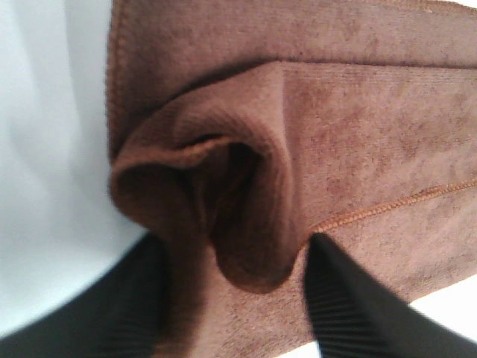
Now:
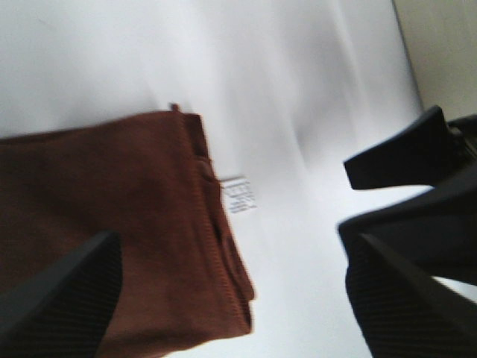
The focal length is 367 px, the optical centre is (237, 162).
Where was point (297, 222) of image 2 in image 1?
out of view
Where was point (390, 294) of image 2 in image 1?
on the gripper
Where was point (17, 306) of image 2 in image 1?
on the gripper
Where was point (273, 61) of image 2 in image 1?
out of view
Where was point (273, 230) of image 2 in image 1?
out of view
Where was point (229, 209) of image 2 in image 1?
out of view
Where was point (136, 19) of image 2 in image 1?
out of view
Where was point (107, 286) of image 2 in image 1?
on the gripper
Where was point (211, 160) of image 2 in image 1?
out of view
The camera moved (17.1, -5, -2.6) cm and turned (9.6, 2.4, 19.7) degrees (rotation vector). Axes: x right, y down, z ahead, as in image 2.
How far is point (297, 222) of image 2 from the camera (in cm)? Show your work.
Same point in image 1: out of view, so can't triangulate
Estimated depth ≈ 30.4 cm
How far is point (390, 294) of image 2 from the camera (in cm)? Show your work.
Same point in image 1: it moves with the camera, so can't triangulate
Estimated depth ≈ 9.5 cm
